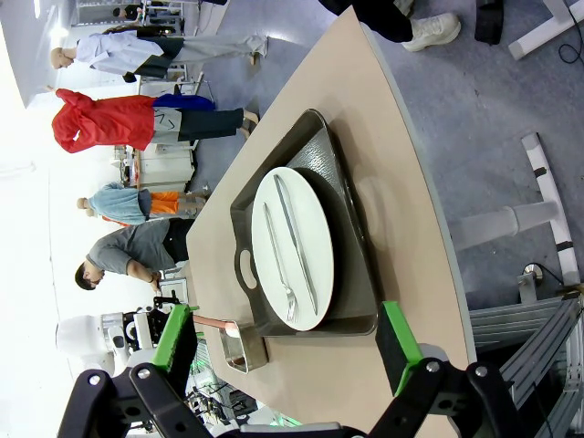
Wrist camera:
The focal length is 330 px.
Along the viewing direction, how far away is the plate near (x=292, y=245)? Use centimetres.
51.7 cm.
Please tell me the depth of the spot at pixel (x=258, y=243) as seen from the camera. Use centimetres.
61.5 cm.
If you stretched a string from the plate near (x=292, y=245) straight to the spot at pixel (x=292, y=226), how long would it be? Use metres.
0.033 m.
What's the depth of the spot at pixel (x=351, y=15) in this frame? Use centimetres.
35.7 cm.
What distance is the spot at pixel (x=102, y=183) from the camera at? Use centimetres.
392.8 cm.
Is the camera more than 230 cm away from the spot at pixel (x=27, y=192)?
Yes.
